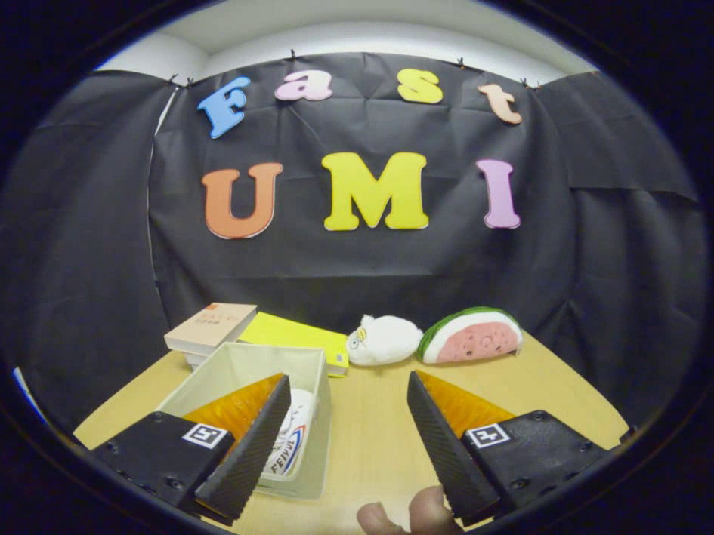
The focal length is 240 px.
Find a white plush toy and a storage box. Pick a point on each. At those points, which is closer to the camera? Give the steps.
White plush toy: at (383, 342), depth ≈ 53.3 cm
Storage box: at (239, 364), depth ≈ 38.9 cm
Depths: 38.9 < 53.3
Closer to the camera: storage box
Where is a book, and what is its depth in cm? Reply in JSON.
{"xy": [272, 330], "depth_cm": 55.2}
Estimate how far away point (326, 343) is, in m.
0.569
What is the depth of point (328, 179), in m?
0.736
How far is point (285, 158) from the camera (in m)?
0.723
